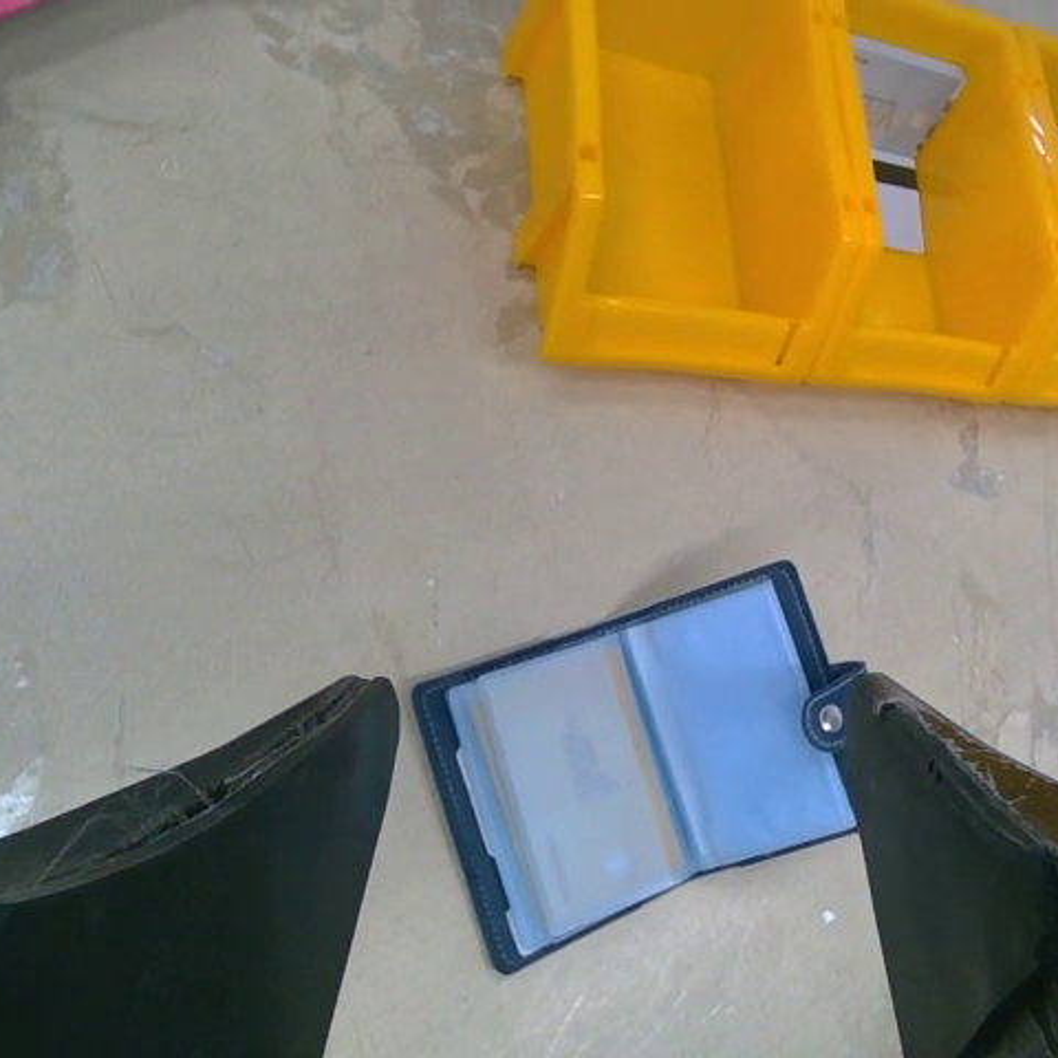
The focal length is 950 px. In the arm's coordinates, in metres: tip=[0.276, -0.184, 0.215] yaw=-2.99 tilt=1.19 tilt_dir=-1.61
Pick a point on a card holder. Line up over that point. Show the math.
Card holder: at (629, 759)
Where the gripper would land: (380, 776)
Gap right in the picture ≈ 0.087 m
Gap up in the picture ≈ 0.009 m
Picture right, in the arm's axes = (cos(yaw), sin(yaw)) = (cos(-2.99), sin(-2.99)) = (-0.989, -0.151)
Picture up, in the arm's axes = (-sin(yaw), cos(yaw)) = (0.151, -0.989)
Move = gap right × picture right + gap up × picture up = 0.087 × (-0.989, -0.151) + 0.009 × (0.151, -0.989) = (-0.085, -0.022) m
Goal = tip + move = (0.276, -0.184) + (-0.085, -0.022) = (0.191, -0.206) m
Length of the move = √((-0.085)² + (-0.022)²) = 0.088 m
Lined up before the move (within 0.02 m)? 0.088 ≥ 0.02, so no
